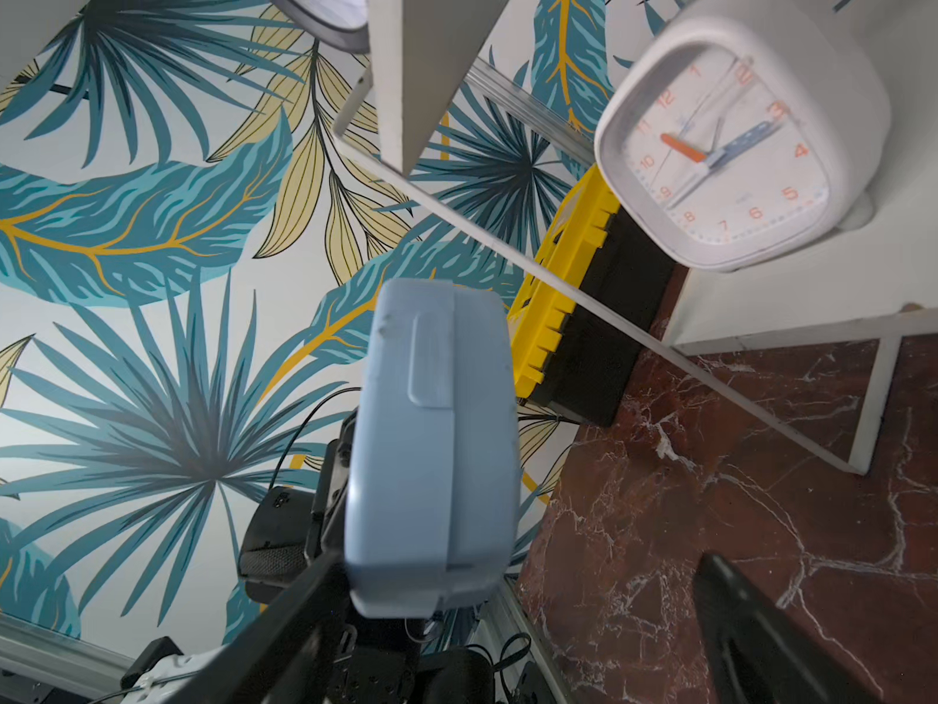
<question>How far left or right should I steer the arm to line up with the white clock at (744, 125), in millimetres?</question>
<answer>82 right</answer>
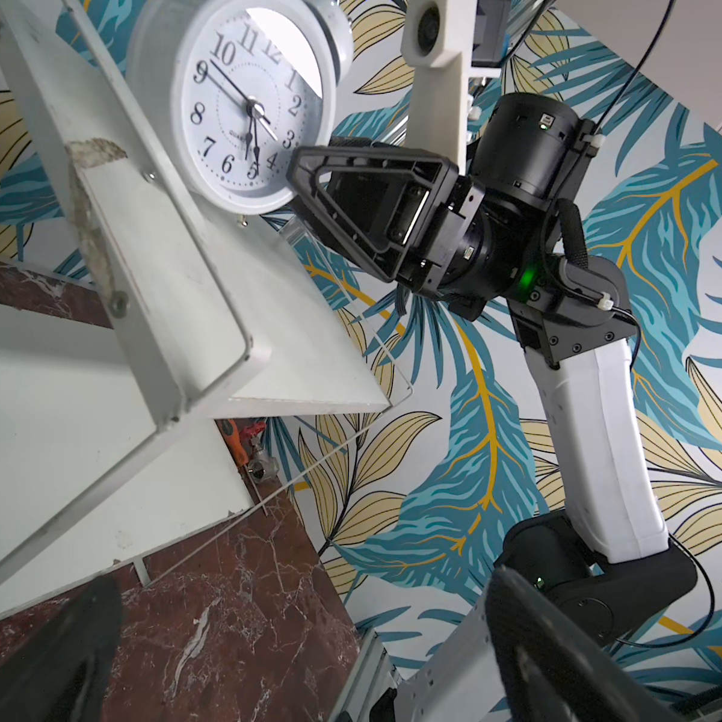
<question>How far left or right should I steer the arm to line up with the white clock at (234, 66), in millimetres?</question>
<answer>27 left</answer>
